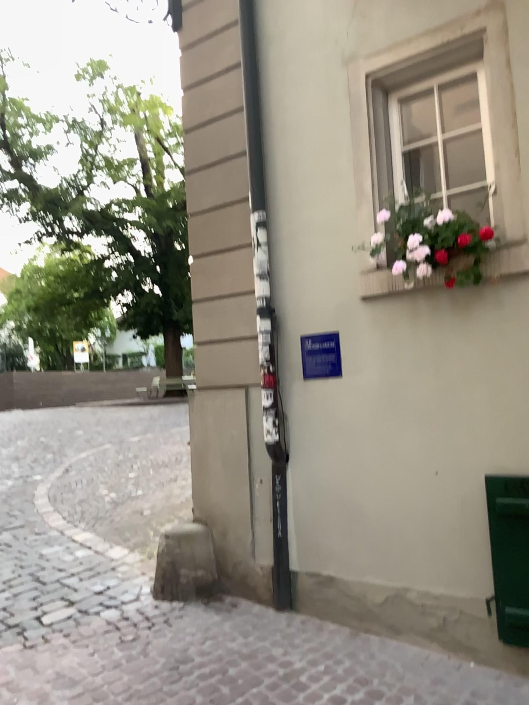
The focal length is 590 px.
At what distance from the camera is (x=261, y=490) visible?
3844 mm

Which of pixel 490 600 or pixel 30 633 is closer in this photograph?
pixel 490 600

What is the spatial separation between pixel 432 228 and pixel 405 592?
199cm

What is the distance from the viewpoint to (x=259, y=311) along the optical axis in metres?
3.82

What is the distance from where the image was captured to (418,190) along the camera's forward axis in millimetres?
3543

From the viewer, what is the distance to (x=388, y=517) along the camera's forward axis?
3348 mm

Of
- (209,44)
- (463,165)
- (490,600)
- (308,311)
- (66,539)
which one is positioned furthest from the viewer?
(66,539)

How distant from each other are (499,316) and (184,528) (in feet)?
8.29

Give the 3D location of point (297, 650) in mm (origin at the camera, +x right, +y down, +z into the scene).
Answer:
(172, 1607, 3156)

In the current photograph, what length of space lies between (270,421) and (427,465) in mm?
996

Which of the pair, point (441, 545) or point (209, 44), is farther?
point (209, 44)

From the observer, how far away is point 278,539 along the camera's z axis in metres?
3.74

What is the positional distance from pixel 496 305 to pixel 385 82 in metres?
1.57

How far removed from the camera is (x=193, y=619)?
3.55m

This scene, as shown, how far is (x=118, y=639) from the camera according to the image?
3322mm

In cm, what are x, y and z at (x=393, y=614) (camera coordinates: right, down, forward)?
(72, 148, 329)

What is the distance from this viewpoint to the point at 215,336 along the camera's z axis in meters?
4.11

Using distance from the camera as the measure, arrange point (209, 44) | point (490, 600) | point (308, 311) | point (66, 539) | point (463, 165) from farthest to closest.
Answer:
point (66, 539) → point (209, 44) → point (308, 311) → point (463, 165) → point (490, 600)

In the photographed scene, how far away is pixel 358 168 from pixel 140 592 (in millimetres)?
3073

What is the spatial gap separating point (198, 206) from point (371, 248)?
56.0 inches

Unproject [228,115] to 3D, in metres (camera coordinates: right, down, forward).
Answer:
(-0.26, -1.62, 4.07)

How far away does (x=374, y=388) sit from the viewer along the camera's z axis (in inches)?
135

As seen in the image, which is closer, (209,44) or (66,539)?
(209,44)
